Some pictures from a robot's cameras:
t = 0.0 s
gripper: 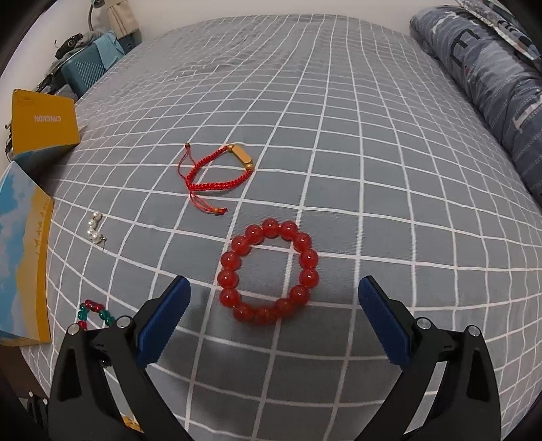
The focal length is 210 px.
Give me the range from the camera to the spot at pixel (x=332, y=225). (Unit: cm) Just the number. 15.9
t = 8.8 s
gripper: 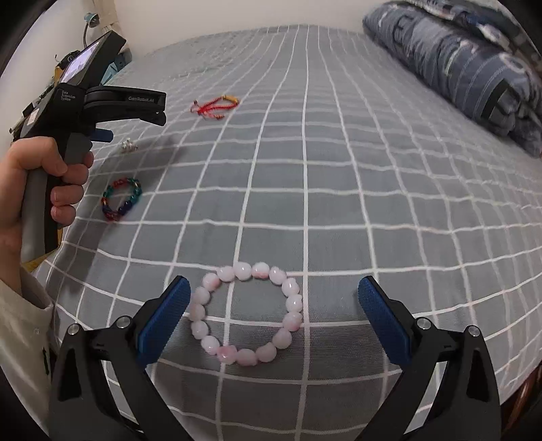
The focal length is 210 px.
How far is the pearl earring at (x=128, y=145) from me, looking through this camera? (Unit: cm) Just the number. 24.3
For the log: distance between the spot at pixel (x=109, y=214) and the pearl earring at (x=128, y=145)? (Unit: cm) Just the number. 13.6
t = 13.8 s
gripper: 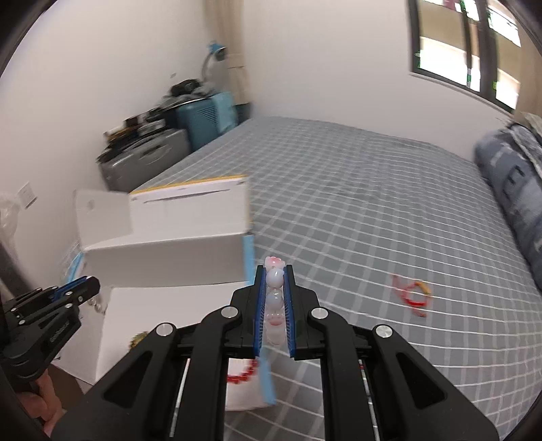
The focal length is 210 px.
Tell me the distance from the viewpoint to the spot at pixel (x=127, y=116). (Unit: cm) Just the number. 78.0
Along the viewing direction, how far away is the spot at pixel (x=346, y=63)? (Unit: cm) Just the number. 83.7
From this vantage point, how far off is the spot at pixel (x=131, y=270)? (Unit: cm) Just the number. 31.4
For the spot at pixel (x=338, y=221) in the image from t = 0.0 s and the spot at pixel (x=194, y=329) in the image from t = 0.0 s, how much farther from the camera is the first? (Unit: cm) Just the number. 3.7
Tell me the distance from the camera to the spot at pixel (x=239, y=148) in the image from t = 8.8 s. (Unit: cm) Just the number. 21.5
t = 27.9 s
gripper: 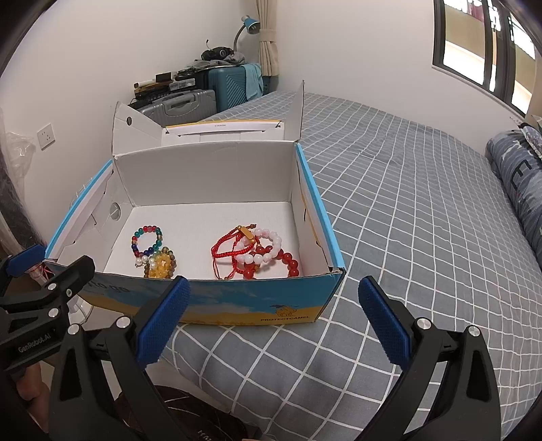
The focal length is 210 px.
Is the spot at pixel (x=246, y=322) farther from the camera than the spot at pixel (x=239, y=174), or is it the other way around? spot at pixel (x=239, y=174)
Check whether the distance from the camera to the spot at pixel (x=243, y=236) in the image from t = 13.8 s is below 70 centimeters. yes
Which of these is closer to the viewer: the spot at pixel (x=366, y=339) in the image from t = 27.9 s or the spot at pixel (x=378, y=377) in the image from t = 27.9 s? spot at pixel (x=378, y=377) in the image from t = 27.9 s
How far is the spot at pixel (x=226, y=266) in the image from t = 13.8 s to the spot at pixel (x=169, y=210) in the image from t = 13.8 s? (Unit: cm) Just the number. 27.7
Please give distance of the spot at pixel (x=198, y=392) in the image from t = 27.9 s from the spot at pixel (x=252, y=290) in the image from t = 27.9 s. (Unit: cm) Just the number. 19.0
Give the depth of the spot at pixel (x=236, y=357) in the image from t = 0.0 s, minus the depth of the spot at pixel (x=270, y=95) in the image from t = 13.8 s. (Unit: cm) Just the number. -102.7
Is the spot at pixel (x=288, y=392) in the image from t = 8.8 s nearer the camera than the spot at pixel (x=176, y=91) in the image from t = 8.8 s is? yes
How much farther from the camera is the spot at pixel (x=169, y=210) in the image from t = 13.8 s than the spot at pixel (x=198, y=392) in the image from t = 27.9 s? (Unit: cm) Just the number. 31.1
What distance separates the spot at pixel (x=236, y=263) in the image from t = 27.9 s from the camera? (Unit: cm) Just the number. 28.1
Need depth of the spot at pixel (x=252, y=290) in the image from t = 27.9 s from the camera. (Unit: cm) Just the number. 15.5
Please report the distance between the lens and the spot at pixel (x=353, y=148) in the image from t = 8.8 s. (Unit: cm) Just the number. 20.9
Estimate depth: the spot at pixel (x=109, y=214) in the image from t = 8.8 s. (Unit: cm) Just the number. 17.2
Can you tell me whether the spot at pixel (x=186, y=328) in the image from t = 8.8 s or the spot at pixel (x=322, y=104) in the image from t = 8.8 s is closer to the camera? spot at pixel (x=186, y=328) in the image from t = 8.8 s
